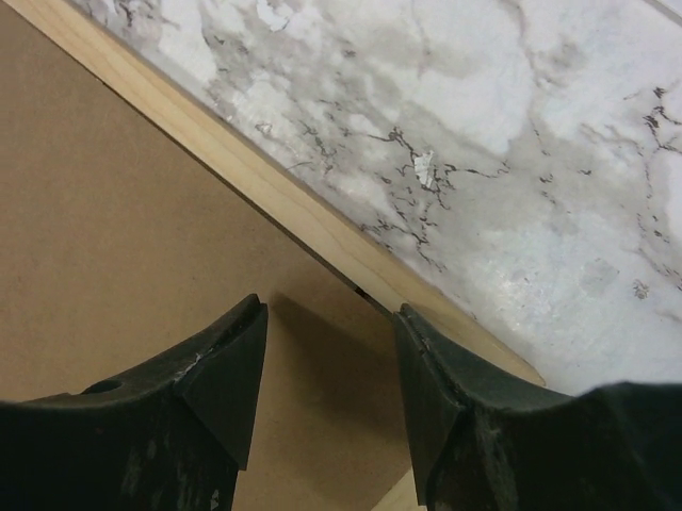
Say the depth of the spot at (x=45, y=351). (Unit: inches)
~7.3in
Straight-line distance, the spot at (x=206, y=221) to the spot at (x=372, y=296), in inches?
~2.8in
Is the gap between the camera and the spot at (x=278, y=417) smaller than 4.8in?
no
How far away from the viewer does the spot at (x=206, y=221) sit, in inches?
~6.5in
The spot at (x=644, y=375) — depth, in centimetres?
~15.5cm
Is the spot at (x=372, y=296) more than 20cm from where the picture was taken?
no
